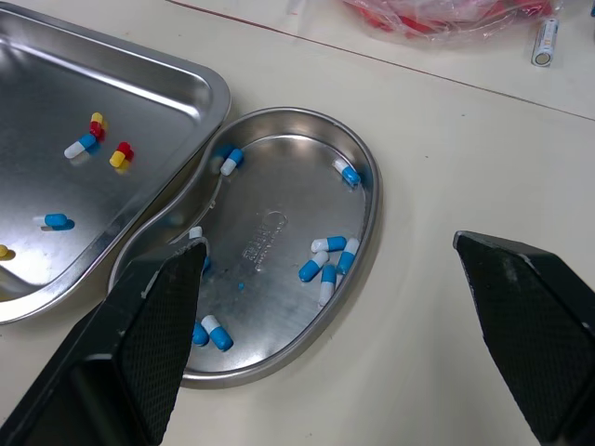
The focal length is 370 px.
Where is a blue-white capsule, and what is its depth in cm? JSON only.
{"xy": [348, 255], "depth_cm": 19.7}
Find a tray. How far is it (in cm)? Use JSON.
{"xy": [261, 216], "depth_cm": 22.1}
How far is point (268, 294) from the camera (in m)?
0.194
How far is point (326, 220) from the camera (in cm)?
21.7
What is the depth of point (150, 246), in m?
0.202
